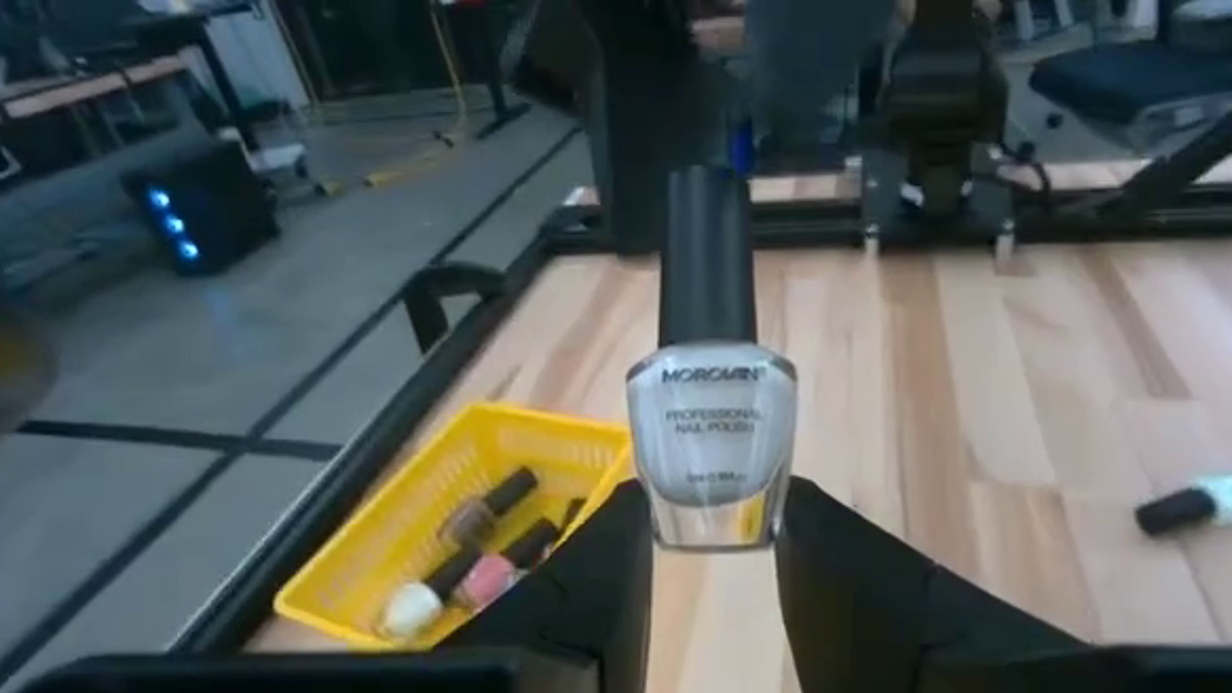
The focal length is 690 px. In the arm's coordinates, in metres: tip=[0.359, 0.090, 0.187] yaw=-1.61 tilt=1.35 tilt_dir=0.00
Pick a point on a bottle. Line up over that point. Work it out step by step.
Bottle: pixel (708, 434)
Going straight down, the gripper lands at: (719, 506)
Gap right in the image ≈ 0.000 m
Gap up in the image ≈ -0.004 m
Image right, in the arm's axes = (cos(yaw), sin(yaw)) = (cos(-1.61), sin(-1.61)) = (-0.039, -0.999)
Image up, in the arm's axes = (-sin(yaw), cos(yaw)) = (0.999, -0.039)
Move = gap right × image right + gap up × image up = 0.000 × (-0.039, -0.999) + (-0.004) × (0.999, -0.039) = (-0.004, 0.000) m
Goal = tip + move = (0.359, 0.090) + (-0.004, 0.000) = (0.355, 0.090) m
Length of the move = √((-0.004)² + 0.000²) = 0.004 m
Already lined up (within 0.02 m)? 0.004 < 0.02, so yes
